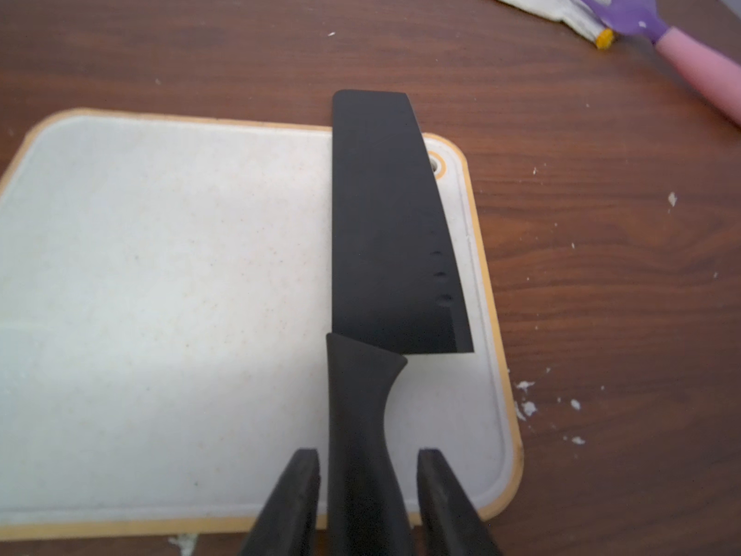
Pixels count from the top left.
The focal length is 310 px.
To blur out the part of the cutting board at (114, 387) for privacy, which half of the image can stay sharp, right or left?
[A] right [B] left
A
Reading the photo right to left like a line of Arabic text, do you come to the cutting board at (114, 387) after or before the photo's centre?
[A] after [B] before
A
